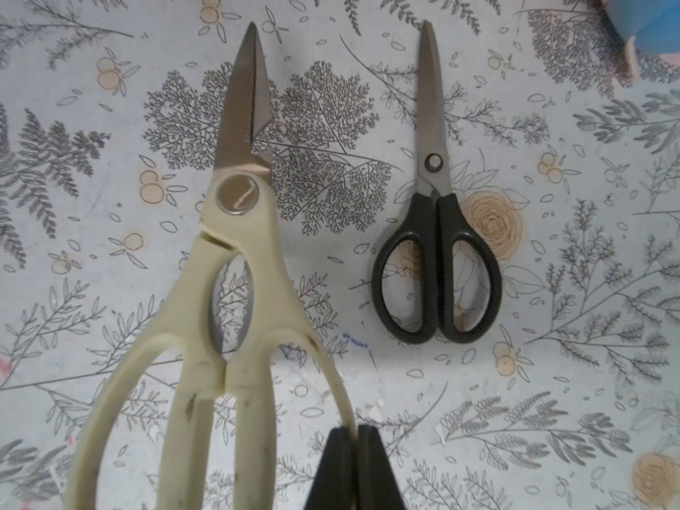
Q: What's the length of the vector from the black scissors located at (436, 208) to the spot at (187, 24)? No need to be exact.
A: 16 centimeters
Q: Measure the spot at (496, 146) to the spot at (303, 378), straight line. No need to be exact.
A: 16 centimeters
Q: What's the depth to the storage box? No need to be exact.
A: not in frame
Q: At what distance from the camera does the spot at (303, 117) appear? No need to be exact.
A: 18 centimeters
